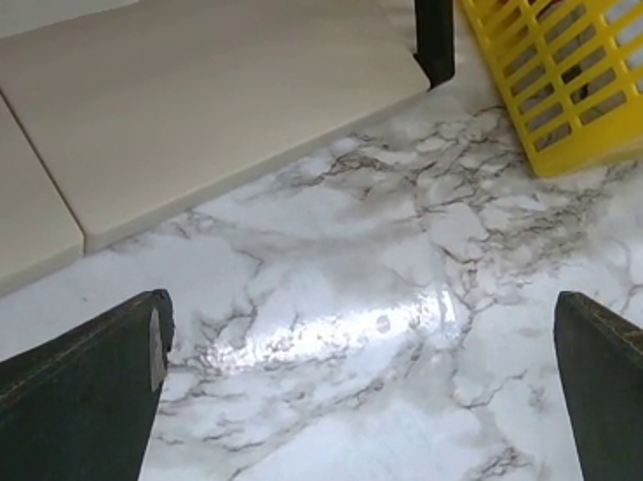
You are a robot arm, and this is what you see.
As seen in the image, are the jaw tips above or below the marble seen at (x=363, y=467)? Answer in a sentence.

In the image, the jaw tips are above the marble seen at (x=363, y=467).

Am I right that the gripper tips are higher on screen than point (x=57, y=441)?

Yes.

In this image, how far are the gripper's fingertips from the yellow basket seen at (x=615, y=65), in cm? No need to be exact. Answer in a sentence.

It measures 30 cm.

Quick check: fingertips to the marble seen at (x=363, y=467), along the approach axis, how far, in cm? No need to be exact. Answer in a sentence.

The marble seen at (x=363, y=467) is 5 cm ahead.

